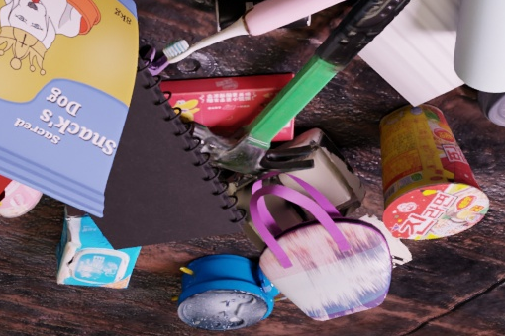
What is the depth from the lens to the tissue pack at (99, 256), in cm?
107.8
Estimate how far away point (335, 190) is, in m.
0.956
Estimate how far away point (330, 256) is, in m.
0.893
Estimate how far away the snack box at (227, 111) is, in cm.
91.5
